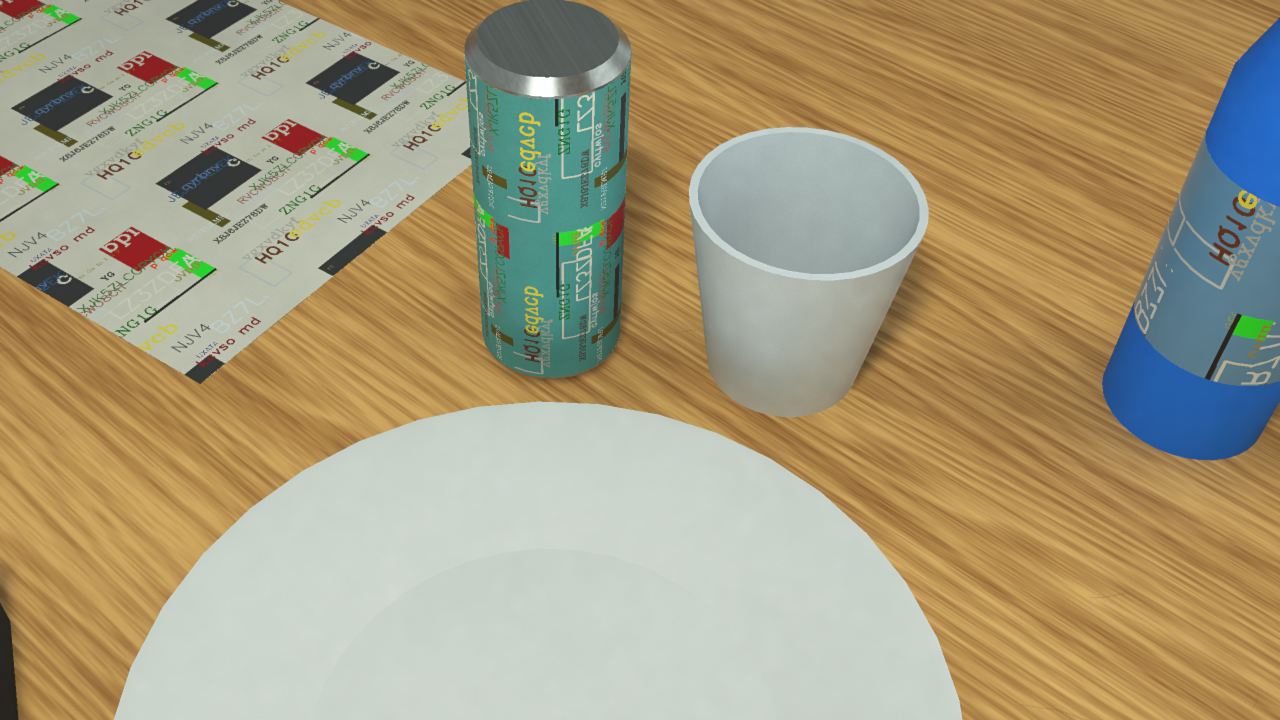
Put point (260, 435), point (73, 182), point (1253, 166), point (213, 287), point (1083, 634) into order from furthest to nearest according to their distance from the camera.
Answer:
point (73, 182), point (213, 287), point (260, 435), point (1083, 634), point (1253, 166)

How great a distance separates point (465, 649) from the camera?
41.6 cm

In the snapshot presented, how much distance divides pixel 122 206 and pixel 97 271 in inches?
1.59

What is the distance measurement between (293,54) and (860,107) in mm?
273

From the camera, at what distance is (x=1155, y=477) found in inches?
18.92

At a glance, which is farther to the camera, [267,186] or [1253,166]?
[267,186]

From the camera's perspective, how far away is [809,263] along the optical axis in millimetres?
514

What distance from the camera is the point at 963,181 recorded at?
1.954 feet

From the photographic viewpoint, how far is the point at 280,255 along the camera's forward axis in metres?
0.544

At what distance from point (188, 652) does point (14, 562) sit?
0.083 m

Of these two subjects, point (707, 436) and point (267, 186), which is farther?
point (267, 186)

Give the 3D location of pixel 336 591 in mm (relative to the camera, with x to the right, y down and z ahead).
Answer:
(-96, 73, 423)

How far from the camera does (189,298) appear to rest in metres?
0.524

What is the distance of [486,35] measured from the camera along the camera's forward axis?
1.380ft

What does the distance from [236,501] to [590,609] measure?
0.425 ft

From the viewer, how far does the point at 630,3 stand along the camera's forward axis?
0.687 meters

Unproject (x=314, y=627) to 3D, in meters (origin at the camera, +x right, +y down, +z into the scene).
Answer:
(-0.101, 0.083, 0.415)
